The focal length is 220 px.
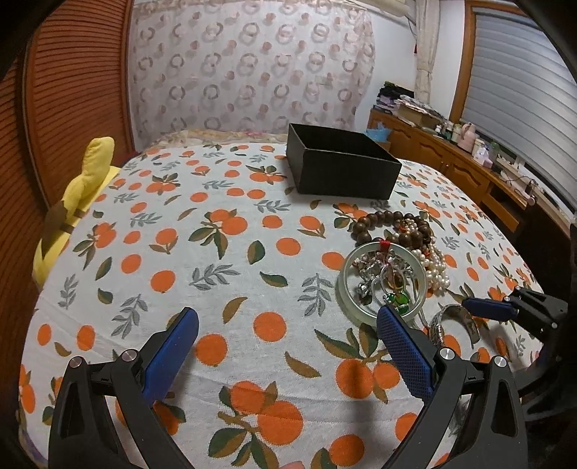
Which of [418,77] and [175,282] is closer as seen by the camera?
[175,282]

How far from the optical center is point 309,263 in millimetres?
180

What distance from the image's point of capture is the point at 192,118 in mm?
1683

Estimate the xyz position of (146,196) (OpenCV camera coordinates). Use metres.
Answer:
(-0.173, -0.061, 0.226)

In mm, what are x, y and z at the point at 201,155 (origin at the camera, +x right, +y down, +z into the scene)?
(-142, -149, 324)

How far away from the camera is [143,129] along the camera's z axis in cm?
159.5

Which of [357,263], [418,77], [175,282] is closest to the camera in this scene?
[175,282]

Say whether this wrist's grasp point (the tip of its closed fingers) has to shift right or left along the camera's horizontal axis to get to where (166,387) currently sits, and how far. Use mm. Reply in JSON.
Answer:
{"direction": "left", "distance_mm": 48}

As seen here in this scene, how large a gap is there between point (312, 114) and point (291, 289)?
219.5 cm

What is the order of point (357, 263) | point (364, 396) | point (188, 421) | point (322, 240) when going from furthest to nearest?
point (322, 240) > point (357, 263) > point (364, 396) > point (188, 421)

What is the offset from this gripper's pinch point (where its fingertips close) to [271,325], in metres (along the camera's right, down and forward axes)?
(-0.011, 0.017, 0.006)

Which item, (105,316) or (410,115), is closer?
(105,316)

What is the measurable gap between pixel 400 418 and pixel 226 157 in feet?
1.227

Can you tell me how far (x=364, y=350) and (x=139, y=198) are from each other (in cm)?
28.1

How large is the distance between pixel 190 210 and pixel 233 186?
0.065 meters

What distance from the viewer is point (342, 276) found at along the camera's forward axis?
15.9 cm

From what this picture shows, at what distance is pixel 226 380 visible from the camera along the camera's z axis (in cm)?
10.6

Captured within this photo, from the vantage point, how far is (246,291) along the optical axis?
15.3 centimetres

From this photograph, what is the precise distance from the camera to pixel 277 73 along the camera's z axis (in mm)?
1567

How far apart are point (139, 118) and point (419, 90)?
2717 millimetres

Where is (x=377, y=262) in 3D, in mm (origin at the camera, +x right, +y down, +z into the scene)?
(69, 13, 162)

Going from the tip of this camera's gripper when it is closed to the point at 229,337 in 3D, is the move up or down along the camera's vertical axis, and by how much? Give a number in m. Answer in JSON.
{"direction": "down", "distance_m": 0.022}

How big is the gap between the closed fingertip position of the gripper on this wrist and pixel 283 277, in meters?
0.038

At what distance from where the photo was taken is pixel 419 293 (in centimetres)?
14.3

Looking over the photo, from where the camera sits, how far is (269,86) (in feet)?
5.390

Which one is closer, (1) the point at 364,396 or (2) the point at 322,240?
(1) the point at 364,396

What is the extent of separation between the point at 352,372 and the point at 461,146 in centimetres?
192.8
